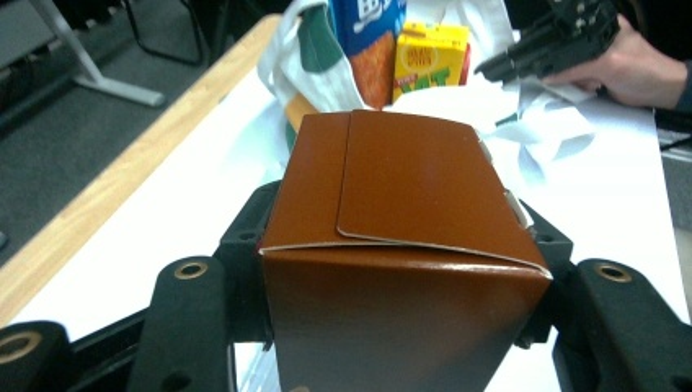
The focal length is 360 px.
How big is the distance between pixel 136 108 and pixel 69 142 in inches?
10.96

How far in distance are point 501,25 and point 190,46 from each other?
5.705 feet

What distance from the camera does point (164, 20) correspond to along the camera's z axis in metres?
1.950

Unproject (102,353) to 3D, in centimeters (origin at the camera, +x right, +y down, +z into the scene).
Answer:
(-4.5, 2.9, 6.4)

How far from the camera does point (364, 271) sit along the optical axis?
68 millimetres

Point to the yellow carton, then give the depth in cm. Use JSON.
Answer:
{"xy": [431, 56], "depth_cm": 33.1}

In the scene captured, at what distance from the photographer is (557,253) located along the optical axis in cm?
7.7

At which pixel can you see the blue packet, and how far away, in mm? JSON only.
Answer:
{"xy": [371, 25], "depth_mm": 317}

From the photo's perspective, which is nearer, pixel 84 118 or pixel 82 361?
pixel 82 361

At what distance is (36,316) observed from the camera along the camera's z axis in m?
0.293

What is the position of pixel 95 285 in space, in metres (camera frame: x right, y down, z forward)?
(-0.221, 0.078, 0.309)

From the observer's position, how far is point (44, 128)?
143.8 cm

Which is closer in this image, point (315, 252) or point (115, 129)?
point (315, 252)

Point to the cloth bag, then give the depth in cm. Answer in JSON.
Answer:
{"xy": [521, 123], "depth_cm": 28.1}

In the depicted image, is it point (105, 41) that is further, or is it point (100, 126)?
point (105, 41)

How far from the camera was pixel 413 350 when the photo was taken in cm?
8.2

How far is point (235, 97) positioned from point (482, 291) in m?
0.460

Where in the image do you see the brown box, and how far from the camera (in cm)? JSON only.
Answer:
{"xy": [403, 270], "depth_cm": 6.7}

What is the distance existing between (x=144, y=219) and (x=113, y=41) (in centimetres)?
200.2

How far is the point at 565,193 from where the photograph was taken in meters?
0.344

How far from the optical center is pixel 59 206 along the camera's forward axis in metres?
1.178
